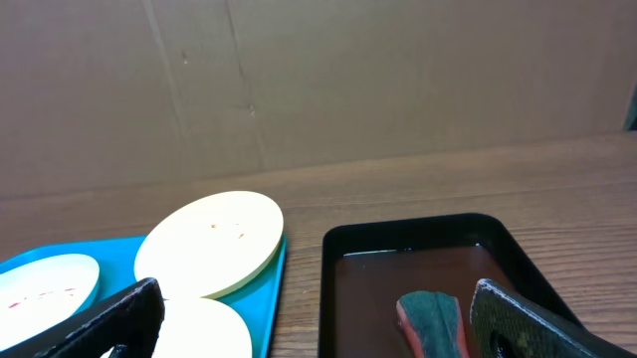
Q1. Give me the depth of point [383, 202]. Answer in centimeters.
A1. Maybe 48.2 cm.

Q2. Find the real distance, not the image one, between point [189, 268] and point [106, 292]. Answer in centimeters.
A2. About 10.3 cm apart.

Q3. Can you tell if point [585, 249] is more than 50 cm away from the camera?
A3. no

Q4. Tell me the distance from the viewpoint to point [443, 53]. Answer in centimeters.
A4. Somewhere near 54.2 cm.

